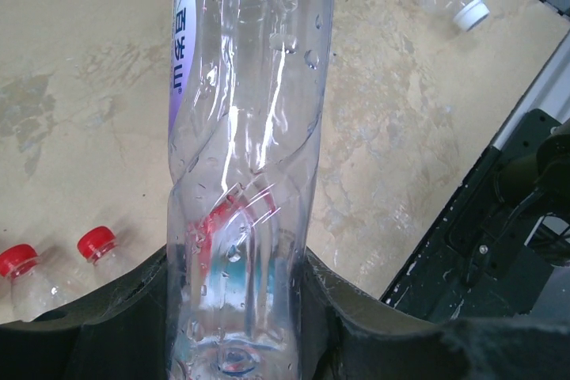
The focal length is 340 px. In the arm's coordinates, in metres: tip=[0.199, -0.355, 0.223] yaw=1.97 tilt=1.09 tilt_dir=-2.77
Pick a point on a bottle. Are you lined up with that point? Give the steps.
Bottle: pixel (247, 159)
Where the gripper would land, going straight down: (238, 248)
Offset right in the picture ≈ 0.002 m
Offset up in the picture ≈ 0.027 m
Picture right, in the arm's axes = (cos(yaw), sin(yaw)) = (cos(1.97), sin(1.97)) = (-0.389, 0.921)
Picture up, in the arm's axes = (-sin(yaw), cos(yaw)) = (-0.921, -0.389)
Move = offset right × picture right + offset up × picture up = 0.002 × (-0.389, 0.921) + 0.027 × (-0.921, -0.389) = (-0.026, -0.009) m
Goal = tip + move = (0.199, -0.355) + (-0.026, -0.009) = (0.173, -0.364) m
Distance to move = √((-0.026)² + (-0.009)²) = 0.028 m
Lined up (within 0.02 m)? 0.028 ≥ 0.02, so no
